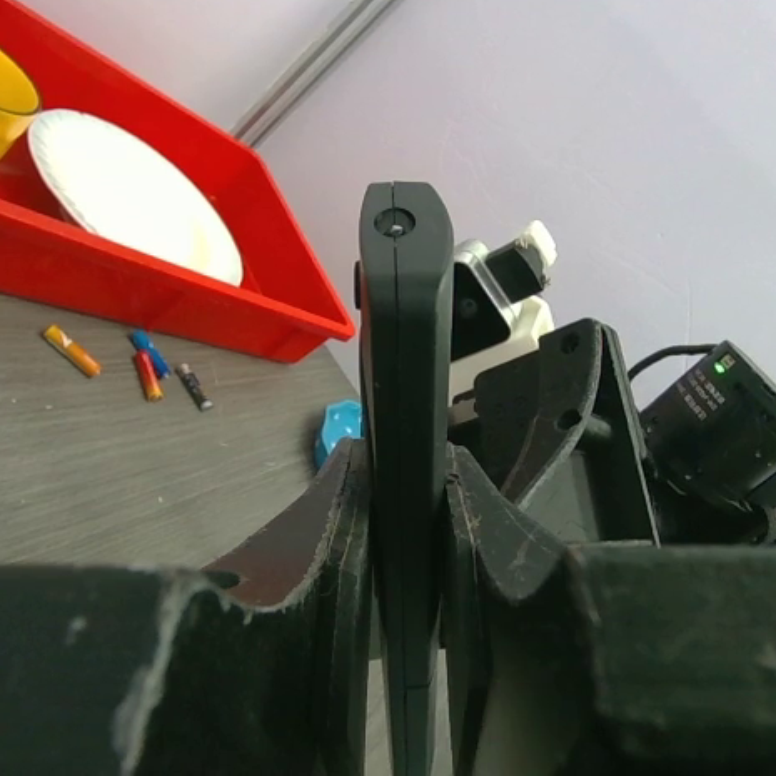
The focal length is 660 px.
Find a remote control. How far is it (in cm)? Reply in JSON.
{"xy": [401, 309], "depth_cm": 8.8}
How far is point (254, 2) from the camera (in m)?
0.72
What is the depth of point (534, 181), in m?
0.77
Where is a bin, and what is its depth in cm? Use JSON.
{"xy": [154, 277], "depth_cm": 46.8}
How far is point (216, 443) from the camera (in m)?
0.52
